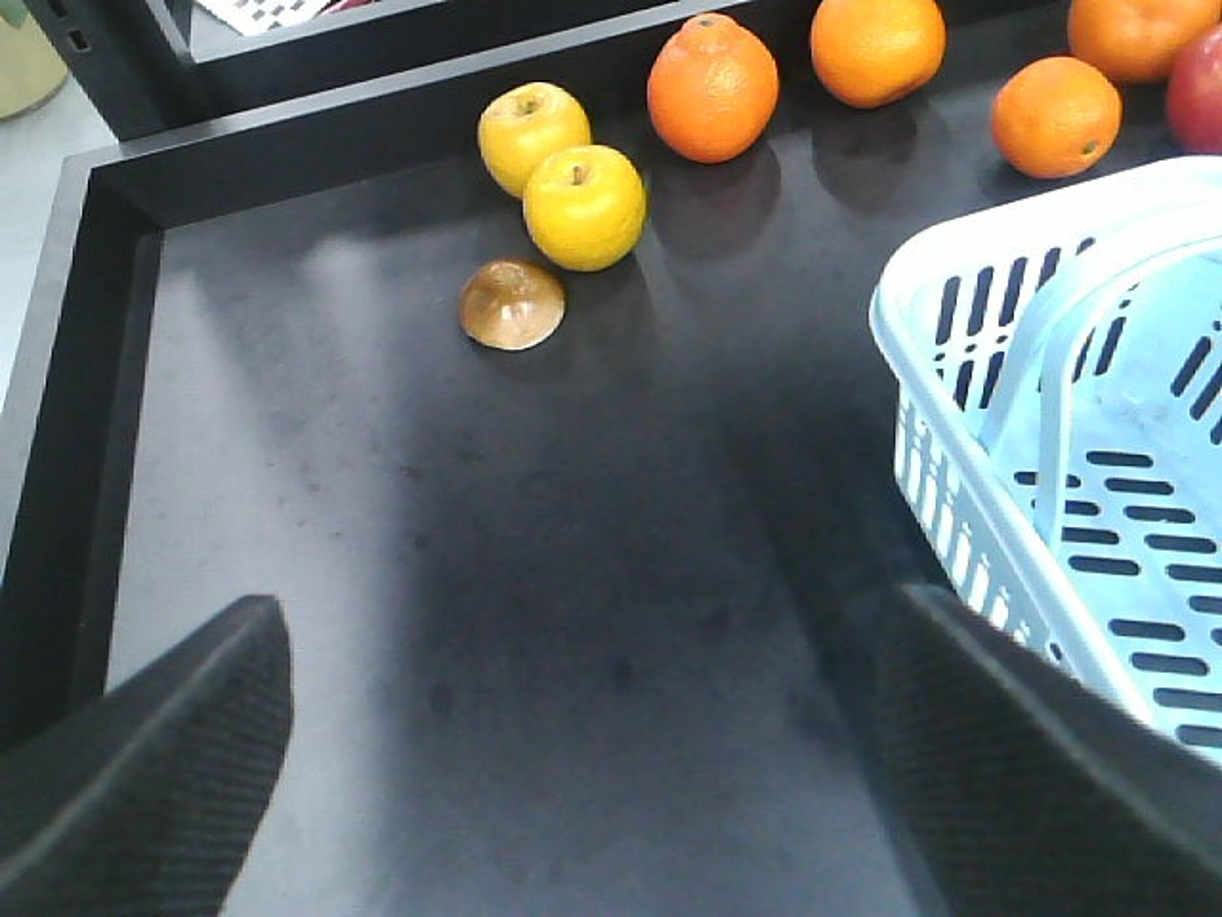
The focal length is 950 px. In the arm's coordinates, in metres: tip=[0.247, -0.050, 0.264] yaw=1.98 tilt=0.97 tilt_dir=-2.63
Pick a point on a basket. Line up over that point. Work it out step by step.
Basket: at (1045, 325)
Where the gripper would land: below the picture
Error right in the picture ≈ 0.127 m
Error up in the picture ≈ 0.148 m
Picture right, in the arm's axes = (cos(yaw), sin(yaw)) = (cos(1.98), sin(1.98)) = (-0.398, 0.917)
Picture up, in the arm's axes = (-sin(yaw), cos(yaw)) = (-0.917, -0.398)
Move = error right × picture right + error up × picture up = 0.127 × (-0.398, 0.917) + 0.148 × (-0.917, -0.398) = (-0.186, 0.058) m
New position = tip + move = (0.247, -0.050) + (-0.186, 0.058) = (0.061, 0.008) m
Length of the move = √((-0.186)² + 0.058²) = 0.195 m
Lined up already (within 0.02 m)? 0.195 ≥ 0.02, so no
